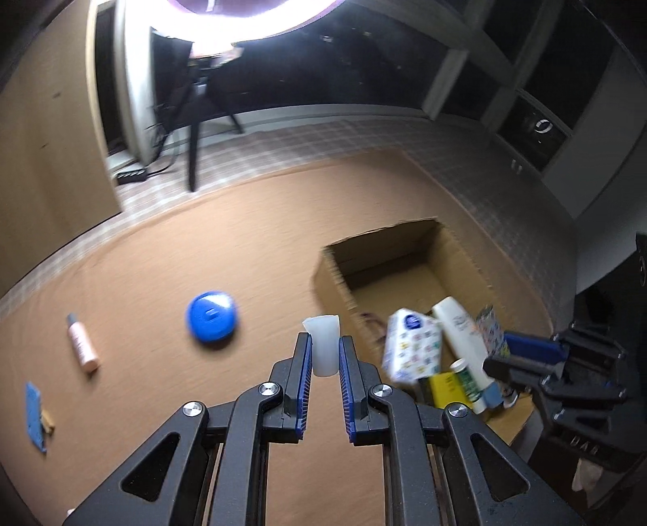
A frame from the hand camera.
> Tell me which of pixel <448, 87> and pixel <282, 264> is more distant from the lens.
Pixel <448, 87>.
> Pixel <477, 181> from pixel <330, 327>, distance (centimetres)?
60.7 cm or so.
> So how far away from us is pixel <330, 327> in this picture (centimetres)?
12.2 cm, roughly.
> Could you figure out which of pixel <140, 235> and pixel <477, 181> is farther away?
Farther: pixel <477, 181>
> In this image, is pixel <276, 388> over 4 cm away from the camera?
Yes.
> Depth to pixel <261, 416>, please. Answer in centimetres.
6.7 cm from the camera.
